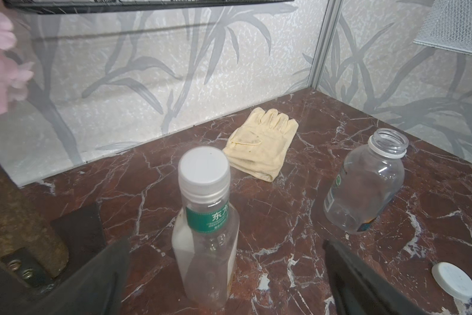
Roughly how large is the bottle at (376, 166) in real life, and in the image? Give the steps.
Actual size ≈ 16.3 cm
Opposite edges: (333, 223), (402, 134)
Size in pixels = √((402 − 333)² + (223 − 134)²) = 113 px
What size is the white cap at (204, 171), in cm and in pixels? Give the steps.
Actual size ≈ 4.2 cm
Opposite edges: (204, 146), (204, 203)
Size in pixels = 203 − 146 = 57 px
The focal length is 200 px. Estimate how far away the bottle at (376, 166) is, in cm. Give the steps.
Depth = focal length × actual size / size in pixels = 200 × 16.3 / 113 = 28.8 cm
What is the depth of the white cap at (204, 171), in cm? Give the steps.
Depth = focal length × actual size / size in pixels = 200 × 4.2 / 57 = 14.7 cm
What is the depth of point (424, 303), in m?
0.26
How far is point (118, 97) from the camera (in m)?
0.44
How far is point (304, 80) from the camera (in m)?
0.79
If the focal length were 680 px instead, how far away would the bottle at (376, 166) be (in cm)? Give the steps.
Depth = focal length × actual size / size in pixels = 680 × 16.3 / 113 = 98.1 cm
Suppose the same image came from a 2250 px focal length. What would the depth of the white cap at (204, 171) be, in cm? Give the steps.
Depth = focal length × actual size / size in pixels = 2250 × 4.2 / 57 = 165.8 cm
